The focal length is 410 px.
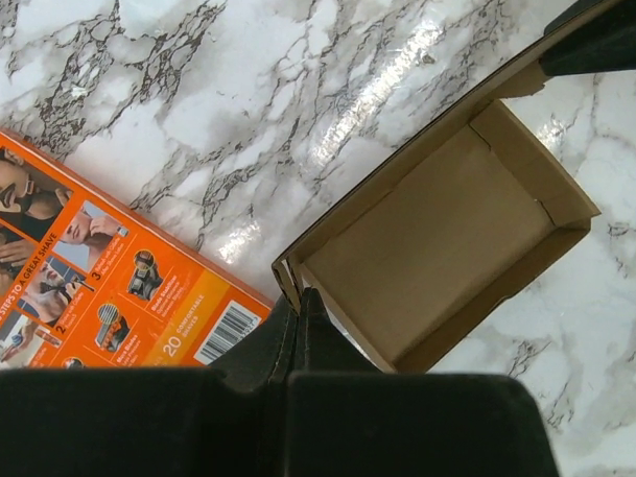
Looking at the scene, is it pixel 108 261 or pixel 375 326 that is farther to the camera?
pixel 375 326

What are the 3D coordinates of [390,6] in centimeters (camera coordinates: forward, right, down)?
(23.1, 4.1, -13.1)

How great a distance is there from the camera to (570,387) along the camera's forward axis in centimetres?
24.2

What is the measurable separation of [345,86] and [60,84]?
0.509ft

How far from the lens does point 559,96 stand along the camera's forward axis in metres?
0.238

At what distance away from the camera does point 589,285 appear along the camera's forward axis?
24.2cm

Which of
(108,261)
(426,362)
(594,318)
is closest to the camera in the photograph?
(108,261)

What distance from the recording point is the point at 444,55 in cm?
23.3

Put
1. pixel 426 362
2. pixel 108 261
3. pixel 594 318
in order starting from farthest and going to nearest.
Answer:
pixel 594 318 → pixel 426 362 → pixel 108 261

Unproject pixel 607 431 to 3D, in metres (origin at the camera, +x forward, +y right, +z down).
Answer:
(0.244, 0.177, 0.118)

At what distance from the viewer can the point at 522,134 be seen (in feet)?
0.697

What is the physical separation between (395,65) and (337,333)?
18.4 cm

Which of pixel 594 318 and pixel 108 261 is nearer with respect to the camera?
pixel 108 261

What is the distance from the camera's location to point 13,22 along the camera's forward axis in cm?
21.9

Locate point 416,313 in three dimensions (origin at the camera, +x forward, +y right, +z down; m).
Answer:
(0.232, 0.056, 0.043)

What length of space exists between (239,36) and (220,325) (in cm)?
15.7

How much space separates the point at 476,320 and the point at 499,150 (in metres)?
0.095

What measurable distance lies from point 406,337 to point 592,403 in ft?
0.410

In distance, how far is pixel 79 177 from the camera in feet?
0.696

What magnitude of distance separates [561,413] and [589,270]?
8.8cm

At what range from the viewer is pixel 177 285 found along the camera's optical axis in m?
0.203

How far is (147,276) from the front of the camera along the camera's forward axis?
7.95 inches
